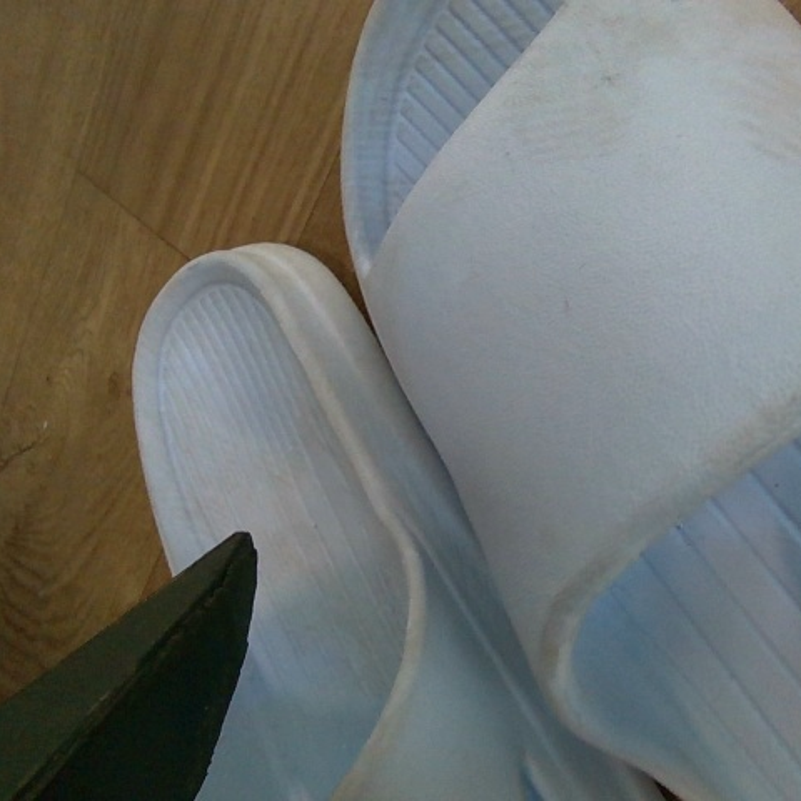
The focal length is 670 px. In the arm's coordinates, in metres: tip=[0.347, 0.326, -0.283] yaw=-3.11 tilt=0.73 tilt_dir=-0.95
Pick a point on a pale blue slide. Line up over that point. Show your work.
Pale blue slide: pixel (448, 100)
Going straight down, the gripper lands at: (530, 557)
Gap right in the picture ≈ -0.030 m
Gap up in the picture ≈ 0.090 m
Picture right, in the arm's axes = (cos(yaw), sin(yaw)) = (cos(-3.11), sin(-3.11)) = (-1.000, -0.032)
Picture up, in the arm's axes = (-sin(yaw), cos(yaw)) = (0.032, -1.000)
Move = gap right × picture right + gap up × picture up = -0.030 × (-1.000, -0.032) + 0.090 × (0.032, -1.000) = (0.033, -0.089) m
Target = tip + move = (0.347, 0.326) + (0.033, -0.089) = (0.380, 0.237) m
Distance to move = √(0.033² + (-0.089)²) = 0.095 m
Lined up already (within 0.02 m)? 0.095 ≥ 0.02, so no
